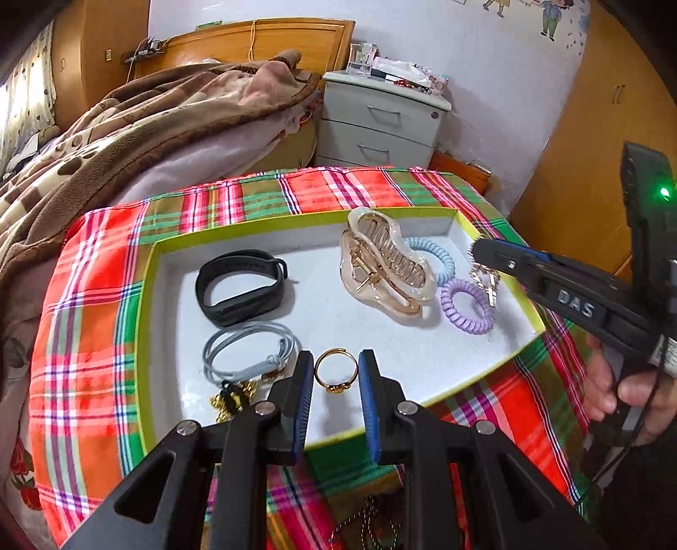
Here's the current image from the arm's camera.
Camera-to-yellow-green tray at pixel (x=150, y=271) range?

14.6 centimetres

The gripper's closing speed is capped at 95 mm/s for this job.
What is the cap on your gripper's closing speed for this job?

My gripper's closing speed is capped at 95 mm/s.

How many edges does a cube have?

A cube has twelve edges.

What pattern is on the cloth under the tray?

A multicoloured plaid check

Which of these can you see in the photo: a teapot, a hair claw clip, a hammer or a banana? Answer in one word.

Clip

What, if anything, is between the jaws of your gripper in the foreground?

A gold-coloured ring

